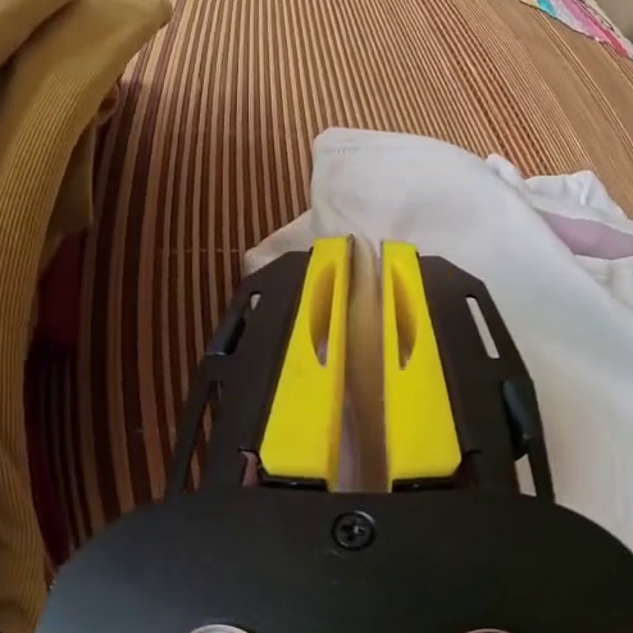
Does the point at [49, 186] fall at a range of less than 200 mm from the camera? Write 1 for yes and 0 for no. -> 1
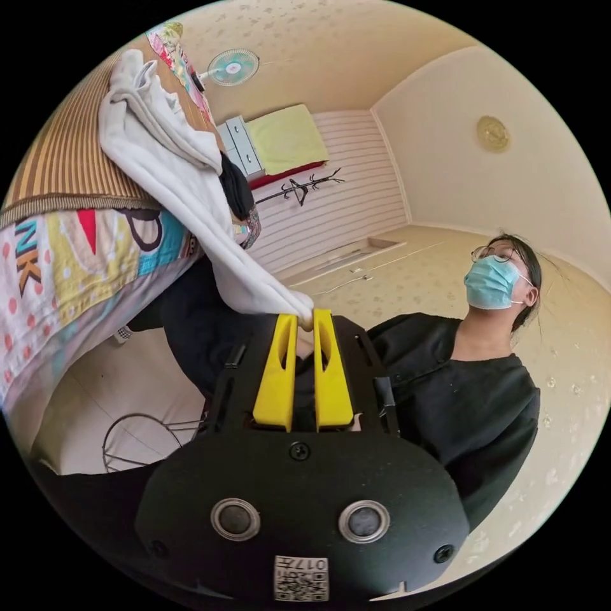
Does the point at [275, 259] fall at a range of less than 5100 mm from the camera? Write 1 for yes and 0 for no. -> 1
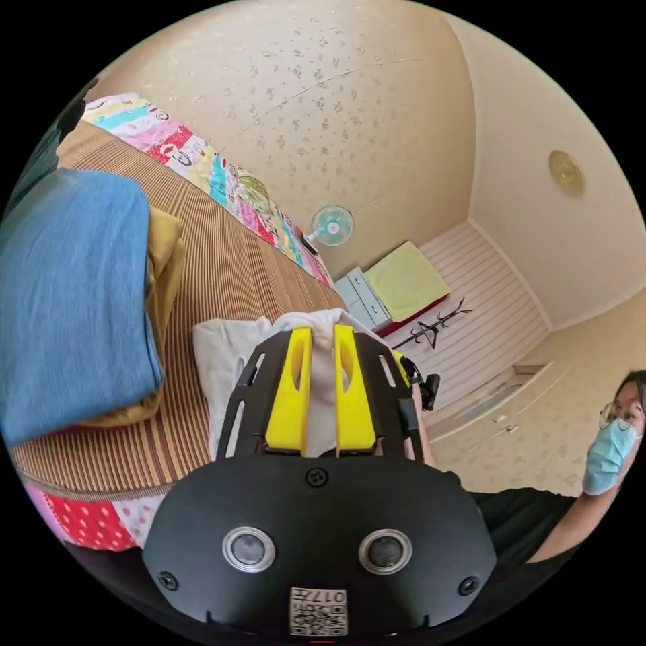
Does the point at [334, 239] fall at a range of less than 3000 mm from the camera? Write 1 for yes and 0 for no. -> 1
